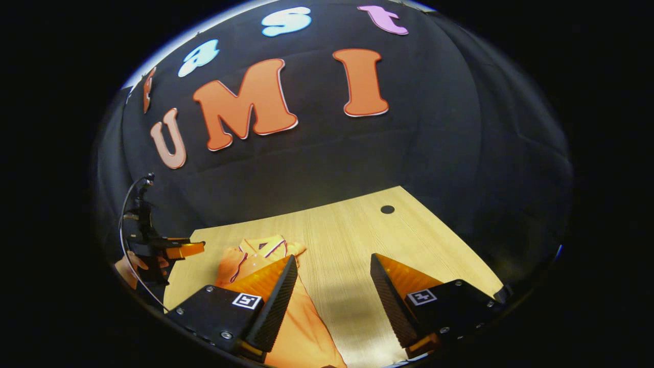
what is distance of the point at 253,179 to the camera

593 millimeters

i need the depth for the point at 289,81

413 millimeters

I need to know if the point at 250,247 is closer than 200 millimeters to the camera.

no

checking depth order, the point at 447,268 or the point at 451,118 nearer the camera?

the point at 447,268

Is the point at 240,243 out past 300 millimeters from the camera?

yes

How far is the point at 416,143 located from the point at 451,118?

240 millimeters

Find the depth of the point at 416,143.

584 millimeters

need distance the point at 447,268 to the point at 289,81

758 millimeters

